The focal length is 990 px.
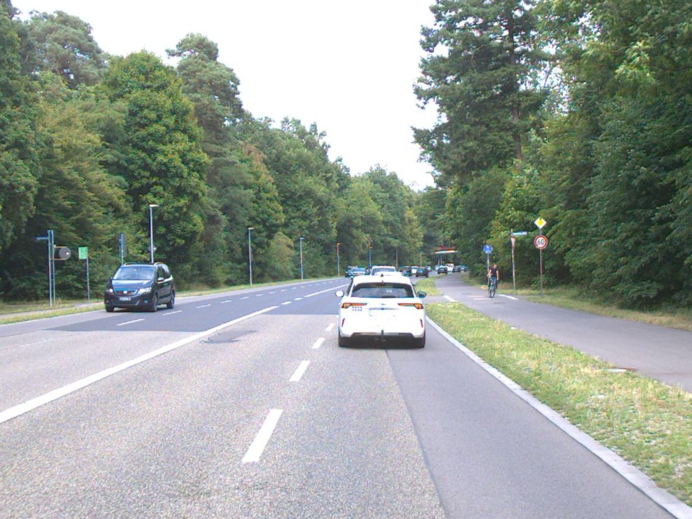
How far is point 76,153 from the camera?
55572 millimetres

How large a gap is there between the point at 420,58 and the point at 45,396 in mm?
60342

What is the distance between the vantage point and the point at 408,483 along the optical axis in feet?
23.6

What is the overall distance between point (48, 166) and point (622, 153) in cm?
3173

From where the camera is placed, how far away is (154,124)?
68.1 meters

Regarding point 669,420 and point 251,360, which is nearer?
point 669,420

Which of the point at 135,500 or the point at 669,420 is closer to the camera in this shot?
the point at 135,500

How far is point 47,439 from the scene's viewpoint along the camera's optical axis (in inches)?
353

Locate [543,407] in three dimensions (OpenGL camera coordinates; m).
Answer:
(2.28, -1.62, -11.47)

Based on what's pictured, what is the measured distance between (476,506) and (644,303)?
94.1 ft

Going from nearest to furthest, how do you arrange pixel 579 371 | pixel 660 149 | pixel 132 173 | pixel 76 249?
pixel 579 371
pixel 660 149
pixel 76 249
pixel 132 173

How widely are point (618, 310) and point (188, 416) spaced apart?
24646 millimetres

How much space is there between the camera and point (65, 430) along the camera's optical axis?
949 cm

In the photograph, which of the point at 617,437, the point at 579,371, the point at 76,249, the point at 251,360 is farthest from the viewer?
the point at 76,249

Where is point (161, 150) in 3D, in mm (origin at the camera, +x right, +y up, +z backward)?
(-12480, 7010, -67155)

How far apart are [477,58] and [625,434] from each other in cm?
6307

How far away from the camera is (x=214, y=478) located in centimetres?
733

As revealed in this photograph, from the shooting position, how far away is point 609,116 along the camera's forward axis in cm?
3463

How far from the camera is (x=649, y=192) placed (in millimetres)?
33591

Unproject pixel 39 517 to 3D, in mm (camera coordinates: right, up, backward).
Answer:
(-1880, -1510, -6083)

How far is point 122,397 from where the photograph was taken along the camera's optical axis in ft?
39.2

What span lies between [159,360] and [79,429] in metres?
7.57
